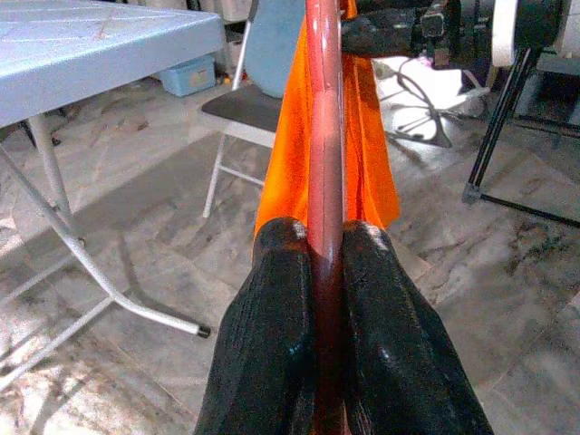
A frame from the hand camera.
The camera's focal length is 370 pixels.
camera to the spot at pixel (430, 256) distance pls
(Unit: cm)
113 centimeters

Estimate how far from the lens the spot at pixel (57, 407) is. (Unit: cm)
81 centimeters

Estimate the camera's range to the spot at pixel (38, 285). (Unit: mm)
1051 millimeters

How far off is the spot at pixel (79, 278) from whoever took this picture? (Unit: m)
1.07 meters

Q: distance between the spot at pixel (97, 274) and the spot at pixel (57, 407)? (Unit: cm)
30 centimeters

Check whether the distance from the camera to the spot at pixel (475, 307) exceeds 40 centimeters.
Yes

